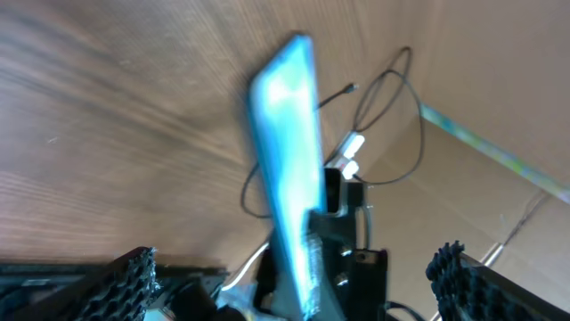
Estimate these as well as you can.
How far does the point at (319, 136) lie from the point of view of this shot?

0.569 meters

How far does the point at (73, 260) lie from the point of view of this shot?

0.315 meters

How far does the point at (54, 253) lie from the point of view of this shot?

0.291 meters

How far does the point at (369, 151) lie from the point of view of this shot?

0.885 meters

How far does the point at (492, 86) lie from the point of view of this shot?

0.715 meters

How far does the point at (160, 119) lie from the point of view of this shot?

0.285 meters

